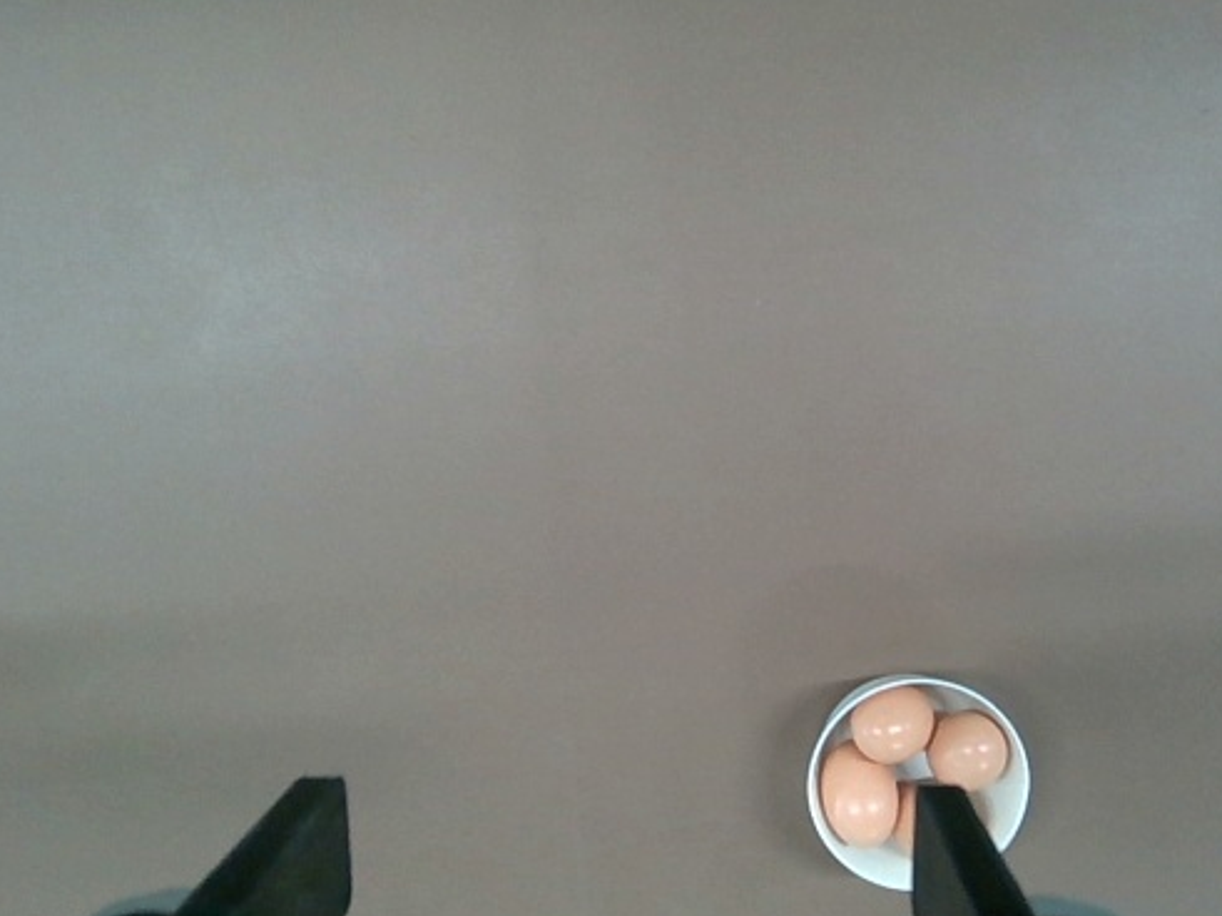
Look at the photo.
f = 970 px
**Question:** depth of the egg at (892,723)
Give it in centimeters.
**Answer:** Around 50.6 centimeters.

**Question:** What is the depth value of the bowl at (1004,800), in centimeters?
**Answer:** It's roughly 51.7 centimeters from the lens.

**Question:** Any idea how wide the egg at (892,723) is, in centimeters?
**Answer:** The egg at (892,723): about 4.4 centimeters.

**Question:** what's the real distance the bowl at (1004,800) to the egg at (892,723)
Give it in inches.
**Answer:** Looks like 3.1 inches.

